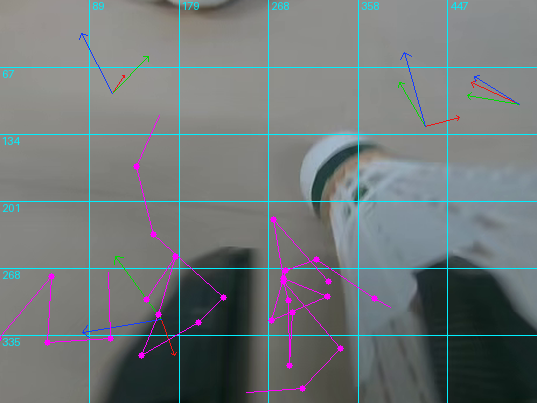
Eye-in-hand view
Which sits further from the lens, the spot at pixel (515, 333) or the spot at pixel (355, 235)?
The spot at pixel (355, 235)

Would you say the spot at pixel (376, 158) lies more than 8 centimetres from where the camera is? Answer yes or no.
Yes

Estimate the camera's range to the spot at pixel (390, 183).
Around 10.8 centimetres

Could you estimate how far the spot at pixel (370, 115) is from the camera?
Around 16.2 centimetres

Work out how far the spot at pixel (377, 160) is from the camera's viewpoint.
Around 11.9 centimetres

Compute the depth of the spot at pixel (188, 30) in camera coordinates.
Around 22.6 centimetres

